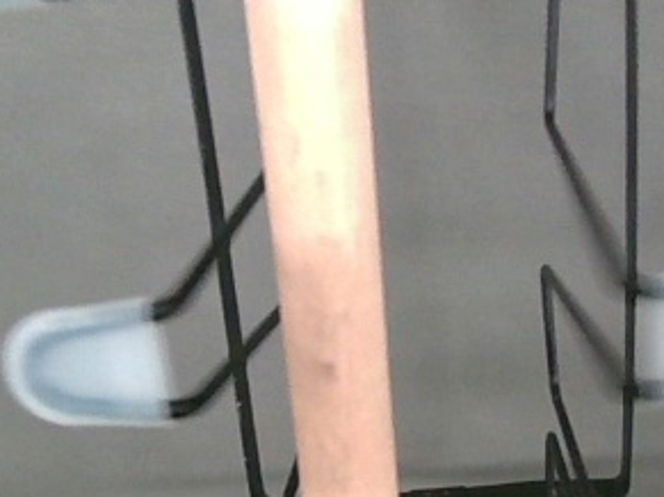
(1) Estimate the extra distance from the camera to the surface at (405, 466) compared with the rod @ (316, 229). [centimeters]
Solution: The gap is 32.7 cm.
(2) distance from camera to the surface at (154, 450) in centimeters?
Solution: Depth: 44.3 cm.
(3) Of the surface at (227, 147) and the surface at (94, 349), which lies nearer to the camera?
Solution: That would be the surface at (94, 349).
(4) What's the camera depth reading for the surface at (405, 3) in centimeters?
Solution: Its depth is about 40.5 cm.
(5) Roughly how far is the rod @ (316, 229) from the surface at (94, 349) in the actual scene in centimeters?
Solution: About 5.5 cm.
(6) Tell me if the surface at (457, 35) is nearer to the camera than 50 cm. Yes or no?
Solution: Yes.
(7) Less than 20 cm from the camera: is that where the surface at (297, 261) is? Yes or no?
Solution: Yes.
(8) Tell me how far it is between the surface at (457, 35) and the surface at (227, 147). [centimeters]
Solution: About 11.7 cm.
